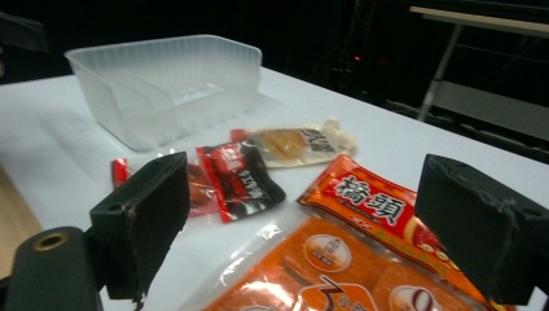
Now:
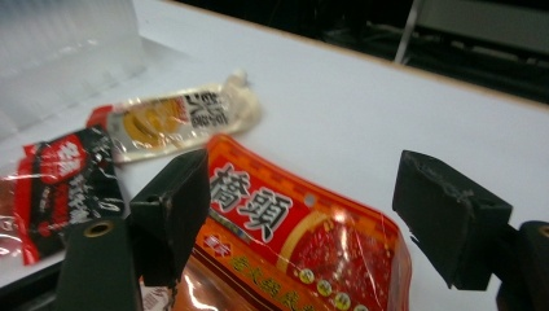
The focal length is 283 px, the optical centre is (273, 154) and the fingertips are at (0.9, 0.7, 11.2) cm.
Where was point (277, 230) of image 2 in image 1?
[398, 219]
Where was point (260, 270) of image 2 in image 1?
[395, 240]
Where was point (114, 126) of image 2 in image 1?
[257, 142]
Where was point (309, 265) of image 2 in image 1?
[427, 242]
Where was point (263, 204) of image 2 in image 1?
[383, 202]
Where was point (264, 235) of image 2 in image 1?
[389, 221]
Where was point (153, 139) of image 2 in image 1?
[286, 155]
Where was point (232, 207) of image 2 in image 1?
[360, 203]
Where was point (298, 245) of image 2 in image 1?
[416, 230]
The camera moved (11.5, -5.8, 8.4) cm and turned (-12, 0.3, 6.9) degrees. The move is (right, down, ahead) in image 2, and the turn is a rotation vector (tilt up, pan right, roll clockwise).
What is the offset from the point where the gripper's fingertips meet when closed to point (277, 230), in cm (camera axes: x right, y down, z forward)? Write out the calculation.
Same point in image 1: (398, 219)
Lens distortion: small
Without the rotation = (398, 219) rotated by (12, -0.3, -6.9) degrees = (397, 144)
Disparity in x = 397 - 277 = 120 px
Pixels from centre = 397 - 273 = 124 px
Depth = (focal length * move right - pixels from centre * move ahead) / disparity = (283 * 11.5 - 124 * 8.4) / 120 = (3254.5 - 1041.6) / 120 = 2212.9 / 120 = 18.4 cm
Right of the camera = (x - centre x) * depth / focal length = (277 - 273) * 18.4 / 283 = 0.3 cm
Down from the camera = (y - centre y) * depth / focal length = (230 - 154) * 18.4 / 283 = 4.9 cm
From the fingertips = (right, down, depth) - fingertips = (0.3, 4.9, 18.4) - (0.9, 0.7, 11.2) = (-0.6, 4.2, 7.2) cm
Between the fingers? no
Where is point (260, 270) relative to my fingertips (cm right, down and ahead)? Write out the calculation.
Same point in image 1: (395, 240)
Lens distortion: small
Without the rotation = (395, 240) rotated by (12, -0.3, -6.9) degrees = (395, 164)
Disparity in x = 395 - 260 = 135 px
Pixels from centre = 395 - 273 = 122 px
Depth = (focal length * move right - pixels from centre * move ahead) / disparity = (283 * 11.5 - 122 * 8.4) / 135 = (3254.5 - 1024.8) / 135 = 2229.7 / 135 = 16.5 cm
Right of the camera = (x - centre x) * depth / focal length = (260 - 273) * 16.5 / 283 = -0.8 cm
Down from the camera = (y - centre y) * depth / focal length = (270 - 154) * 16.5 / 283 = 6.8 cm
From the fingertips = (right, down, depth) - fingertips = (-0.8, 6.8, 16.5) - (0.9, 0.7, 11.2) = (-1.7, 6.1, 5.3) cm
Between the fingers? no
